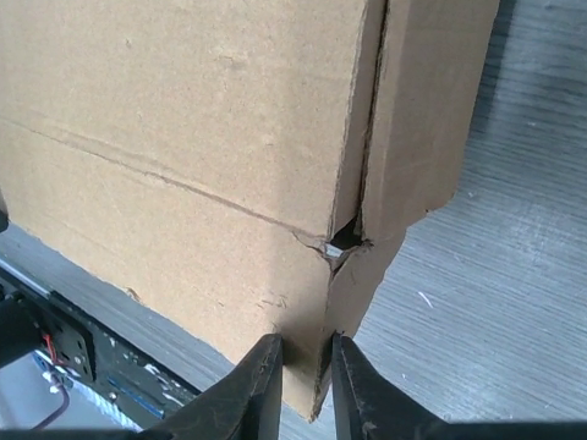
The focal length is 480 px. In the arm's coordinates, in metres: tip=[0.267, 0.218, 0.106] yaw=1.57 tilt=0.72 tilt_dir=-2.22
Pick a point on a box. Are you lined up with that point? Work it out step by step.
Box: at (187, 137)
Going straight down, the gripper lands at: (423, 246)
Error right in the image ≈ -0.034 m
Error up in the image ≈ 0.059 m
Image right, in the arm's axes = (cos(yaw), sin(yaw)) = (cos(1.57), sin(1.57)) = (0.001, 1.000)
Image up, in the arm's axes = (-sin(yaw), cos(yaw)) = (-1.000, 0.001)
Move = error right × image right + error up × image up = -0.034 × (0.001, 1.000) + 0.059 × (-1.000, 0.001) = (-0.059, -0.034) m
Goal = tip + move = (0.267, 0.218) + (-0.059, -0.034) = (0.208, 0.184) m
Distance to move = √((-0.059)² + (-0.034)²) = 0.068 m
Lined up (within 0.02 m)? 0.068 ≥ 0.02, so no
